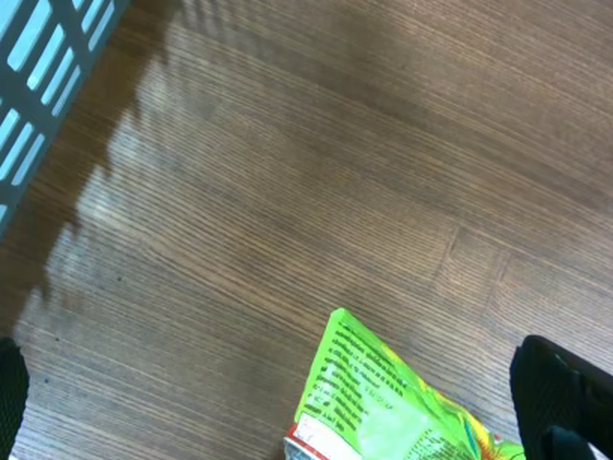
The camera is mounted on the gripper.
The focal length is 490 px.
to get to the green packet, which way does the gripper go and how far on each axis
Tell me briefly.
Go 52 mm right, 141 mm down and 103 mm forward.
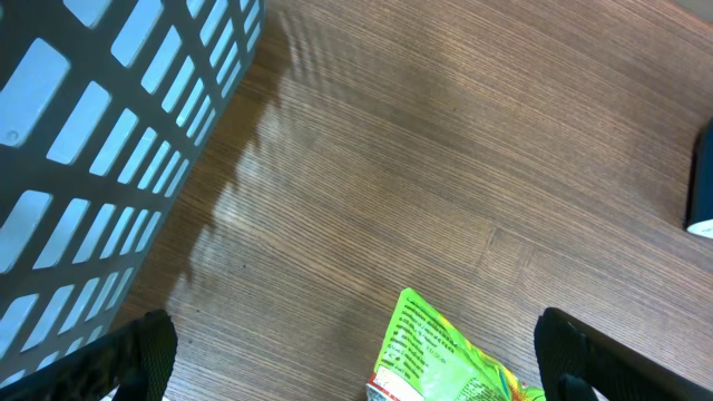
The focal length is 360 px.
to get to the green packet, which way does the gripper go and how far on each axis
Tell me briefly.
Go 52 mm right, 141 mm down and 104 mm forward.
